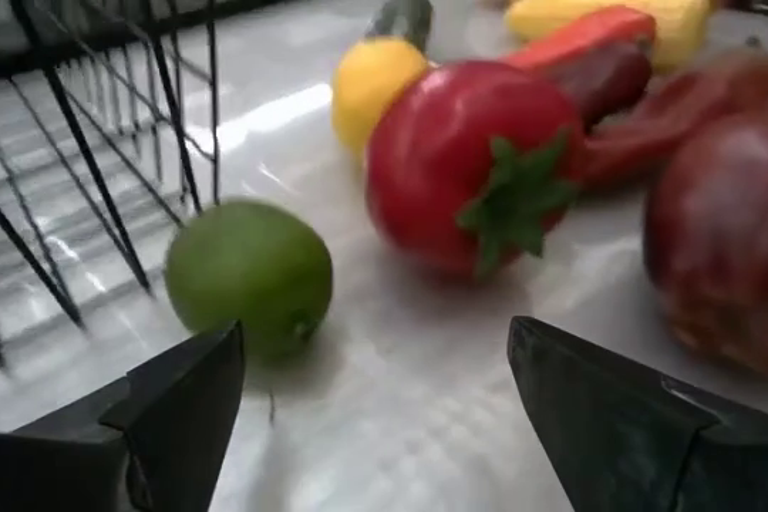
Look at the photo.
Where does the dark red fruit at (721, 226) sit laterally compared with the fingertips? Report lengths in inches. Right: 3 in
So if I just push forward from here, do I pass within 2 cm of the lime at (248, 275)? No
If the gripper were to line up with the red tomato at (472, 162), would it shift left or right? Right
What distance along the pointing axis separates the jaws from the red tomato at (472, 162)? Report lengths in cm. About 4 cm
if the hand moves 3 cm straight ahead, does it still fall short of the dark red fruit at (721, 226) No
